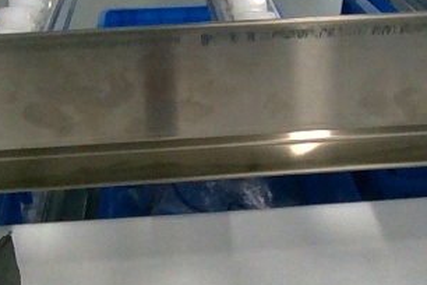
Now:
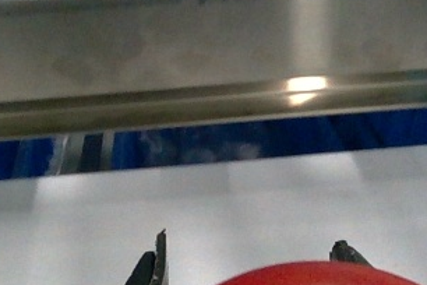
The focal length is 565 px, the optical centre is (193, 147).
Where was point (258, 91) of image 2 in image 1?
[270, 142]
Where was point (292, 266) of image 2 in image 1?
on the gripper
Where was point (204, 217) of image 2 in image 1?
[201, 280]
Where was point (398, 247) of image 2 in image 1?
out of view
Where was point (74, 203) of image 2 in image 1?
[52, 258]
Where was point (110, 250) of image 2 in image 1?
out of view
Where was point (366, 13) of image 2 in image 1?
[402, 57]
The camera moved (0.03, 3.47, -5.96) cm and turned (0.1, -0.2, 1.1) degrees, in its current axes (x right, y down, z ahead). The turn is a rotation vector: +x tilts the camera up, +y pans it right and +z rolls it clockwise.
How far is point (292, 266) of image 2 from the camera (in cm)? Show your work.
In image 1: it moves with the camera, so can't triangulate
Depth ≈ 7.2 cm
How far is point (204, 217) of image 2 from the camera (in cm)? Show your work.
In image 1: (201, 280)
Lens distortion: small
With the camera's turn undone = (201, 280) rotated by (-0.1, 0.2, -1.1) degrees = (206, 281)
Parallax in y = 281 - 217 = 64 px
Pixels from centre = 281 - 147 = 134 px
Depth = (focal length · move down - pixels from centre · move ahead) / parallax = (565 · 3.47 - 134 · (-5.96)) / 64 = (1960.55 - (-798.64)) / 64 = 2759.19 / 64 = 43.1 cm
